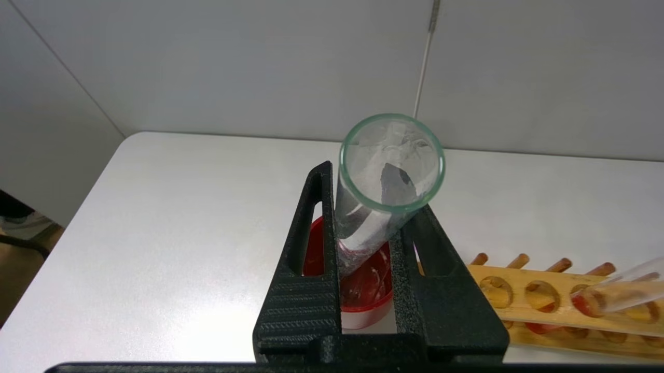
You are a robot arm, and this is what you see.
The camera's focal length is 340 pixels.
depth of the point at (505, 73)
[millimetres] approx. 325 millimetres
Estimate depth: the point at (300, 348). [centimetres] approx. 7 centimetres
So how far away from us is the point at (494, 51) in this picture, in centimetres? approx. 31 centimetres
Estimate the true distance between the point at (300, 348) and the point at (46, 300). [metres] approx. 0.41 metres
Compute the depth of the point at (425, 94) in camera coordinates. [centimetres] approx. 36 centimetres
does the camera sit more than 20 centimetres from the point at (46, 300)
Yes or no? yes
